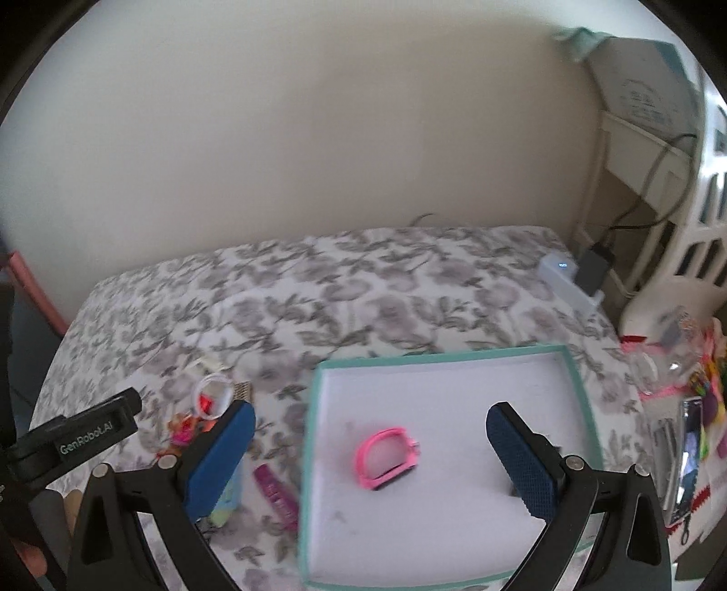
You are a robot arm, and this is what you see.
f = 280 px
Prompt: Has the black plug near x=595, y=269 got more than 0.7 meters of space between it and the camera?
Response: No.

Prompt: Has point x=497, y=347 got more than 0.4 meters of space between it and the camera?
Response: No.

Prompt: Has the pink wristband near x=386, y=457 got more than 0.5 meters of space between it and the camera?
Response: No.

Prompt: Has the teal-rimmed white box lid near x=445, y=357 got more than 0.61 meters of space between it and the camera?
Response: No.

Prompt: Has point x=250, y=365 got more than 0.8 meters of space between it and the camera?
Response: No.

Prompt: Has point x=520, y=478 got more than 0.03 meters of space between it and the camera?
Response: Yes.

